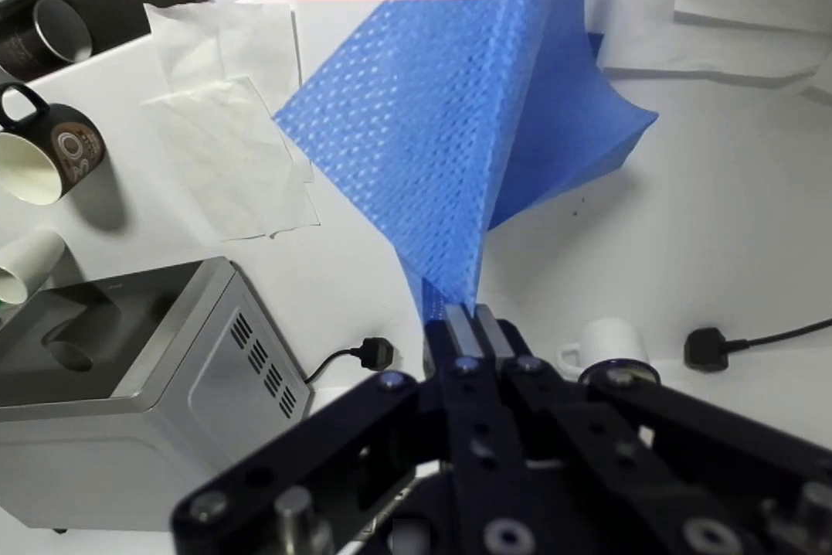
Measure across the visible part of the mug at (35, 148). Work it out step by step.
Real span ≈ 11.8 cm
Endpoints: (14, 194), (57, 104)
Span in the image = √((57 - 14)² + (194 - 104)²) = 100 px
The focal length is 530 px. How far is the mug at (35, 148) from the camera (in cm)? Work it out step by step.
Distance = focal length × real span / span in the image = 530 × 11.8 / 100 = 62.5 cm
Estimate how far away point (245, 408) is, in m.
0.689
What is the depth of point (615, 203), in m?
0.571
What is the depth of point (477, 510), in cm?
7.6
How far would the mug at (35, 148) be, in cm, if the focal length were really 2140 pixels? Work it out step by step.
Distance = focal length × real span / span in the image = 2140 × 11.8 / 100 = 252.5 cm
